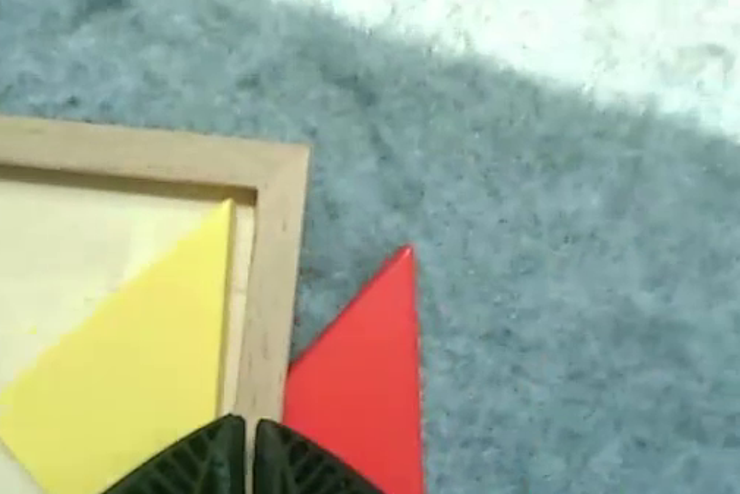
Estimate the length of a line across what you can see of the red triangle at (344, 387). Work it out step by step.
Actual size ≈ 2.9 cm
Endpoints: (285, 390), (421, 385)
Apparent size = √((421 - 285)² + (390 - 385)²) = 136 px
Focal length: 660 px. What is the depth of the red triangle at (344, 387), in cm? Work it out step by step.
Distance from the camera = focal length · actual size / apparent size = 660 · 2.9 / 136 = 14.1 cm
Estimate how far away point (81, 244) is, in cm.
14.1
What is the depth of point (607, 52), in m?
0.144
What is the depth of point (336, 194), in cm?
14.5
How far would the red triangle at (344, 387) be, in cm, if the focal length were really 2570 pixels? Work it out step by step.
Distance from the camera = focal length · actual size / apparent size = 2570 · 2.9 / 136 = 54.8 cm
